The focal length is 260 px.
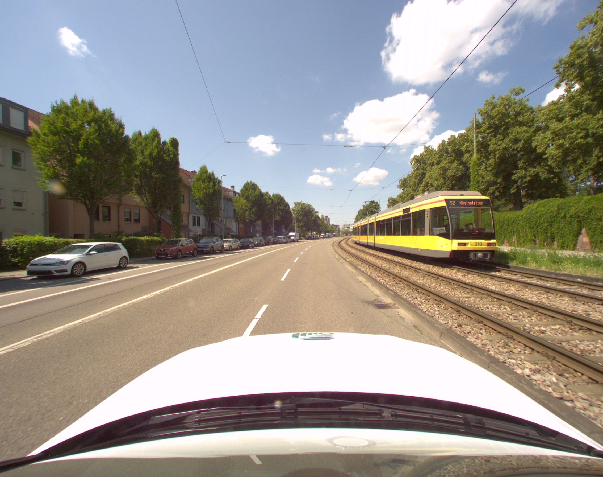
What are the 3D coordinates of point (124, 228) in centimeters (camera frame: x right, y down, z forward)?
(-1821, -101, 2714)

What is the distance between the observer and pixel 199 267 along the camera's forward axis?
13.3 meters

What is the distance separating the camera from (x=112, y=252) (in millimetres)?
13614

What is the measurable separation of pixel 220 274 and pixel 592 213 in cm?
1883

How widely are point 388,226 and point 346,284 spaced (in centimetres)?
1200

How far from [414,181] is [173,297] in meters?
50.7

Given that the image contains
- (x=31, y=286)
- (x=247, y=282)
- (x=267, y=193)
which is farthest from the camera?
(x=267, y=193)

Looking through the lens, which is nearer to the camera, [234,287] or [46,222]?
[234,287]

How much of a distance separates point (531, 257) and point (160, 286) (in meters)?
13.6

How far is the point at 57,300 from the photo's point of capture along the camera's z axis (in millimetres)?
6852

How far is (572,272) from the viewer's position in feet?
26.2

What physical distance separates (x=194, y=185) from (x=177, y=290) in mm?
30951

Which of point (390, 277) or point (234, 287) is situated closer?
point (234, 287)

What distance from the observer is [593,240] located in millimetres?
13126

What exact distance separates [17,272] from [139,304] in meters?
12.3

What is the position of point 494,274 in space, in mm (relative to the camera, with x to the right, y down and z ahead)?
(6325, 1140, 8253)

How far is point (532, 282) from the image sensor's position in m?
7.57

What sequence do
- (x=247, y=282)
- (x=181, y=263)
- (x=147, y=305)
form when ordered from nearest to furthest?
(x=147, y=305) < (x=247, y=282) < (x=181, y=263)

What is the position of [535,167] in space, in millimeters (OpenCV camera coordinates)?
(21605, -6433, 23045)

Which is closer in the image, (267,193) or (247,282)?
(247,282)

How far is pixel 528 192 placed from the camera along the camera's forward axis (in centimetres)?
3125

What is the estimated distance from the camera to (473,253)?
10.3 meters

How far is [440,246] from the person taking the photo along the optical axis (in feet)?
35.9
